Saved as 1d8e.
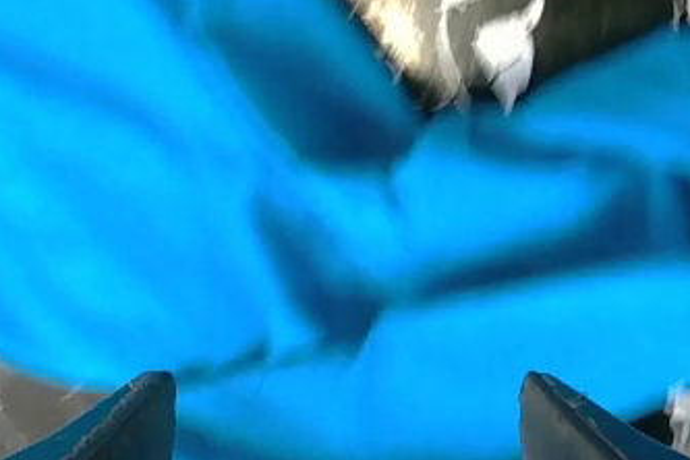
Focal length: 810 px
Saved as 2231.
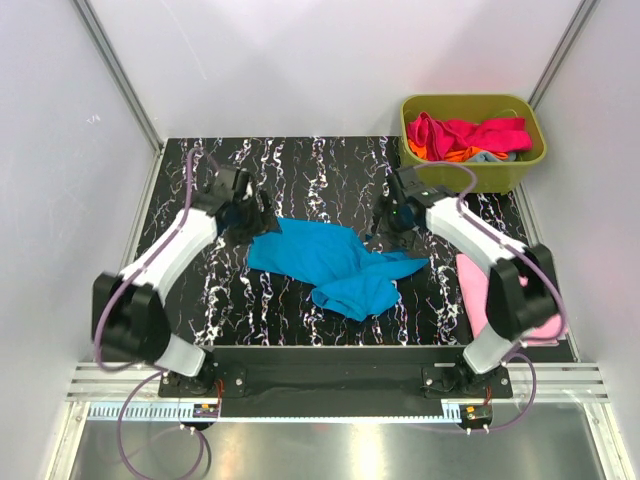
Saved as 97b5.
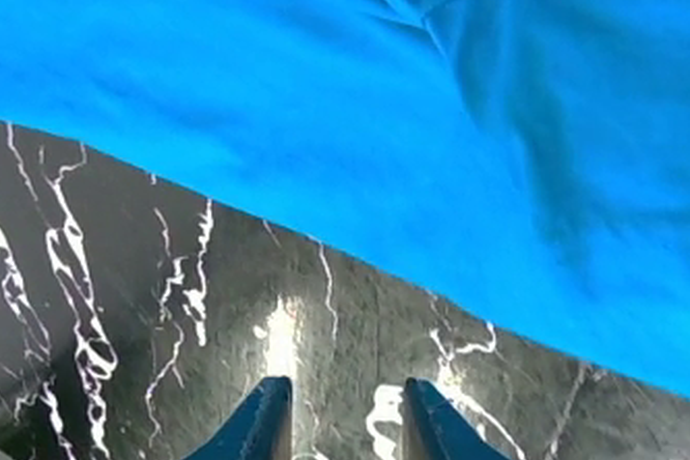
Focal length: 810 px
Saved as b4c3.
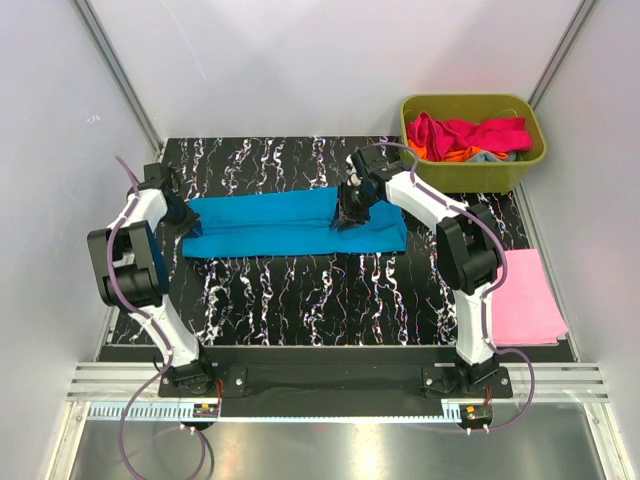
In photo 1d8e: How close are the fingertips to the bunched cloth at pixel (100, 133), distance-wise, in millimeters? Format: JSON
{"answer_mm": 152}
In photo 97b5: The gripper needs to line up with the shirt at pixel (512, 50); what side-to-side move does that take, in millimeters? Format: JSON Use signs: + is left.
{"left_mm": -35}
